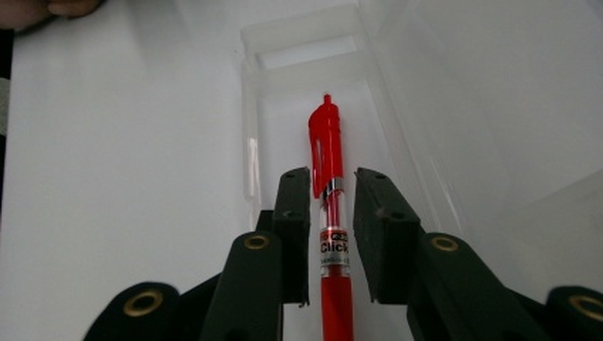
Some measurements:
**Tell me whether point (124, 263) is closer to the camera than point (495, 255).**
no

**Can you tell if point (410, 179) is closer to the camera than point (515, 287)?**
no

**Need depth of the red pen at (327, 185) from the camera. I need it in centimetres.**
It's about 12.2 cm away.

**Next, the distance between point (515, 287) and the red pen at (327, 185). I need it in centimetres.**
Close to 8.1 cm.

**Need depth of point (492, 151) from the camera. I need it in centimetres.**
Around 14.6 cm.

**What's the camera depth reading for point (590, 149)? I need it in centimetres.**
Close to 13.8 cm.

